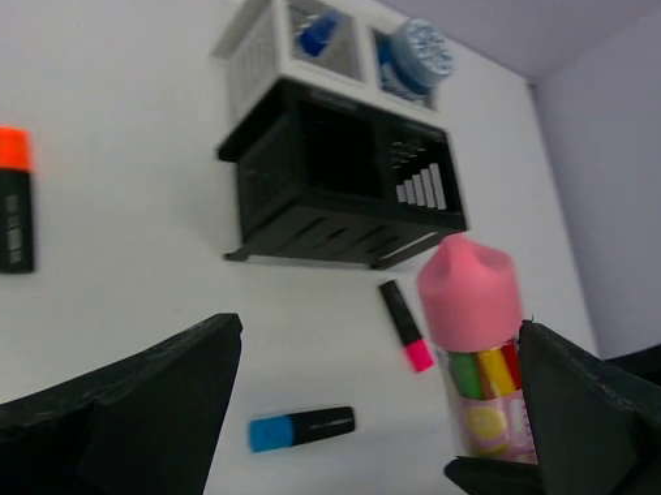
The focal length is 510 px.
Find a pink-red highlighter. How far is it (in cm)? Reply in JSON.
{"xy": [417, 352], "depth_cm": 55.7}
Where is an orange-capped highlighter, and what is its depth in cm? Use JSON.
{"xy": [7, 153], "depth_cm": 35.2}
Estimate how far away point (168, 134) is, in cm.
45.2
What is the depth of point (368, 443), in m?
0.495
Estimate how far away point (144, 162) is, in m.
0.431
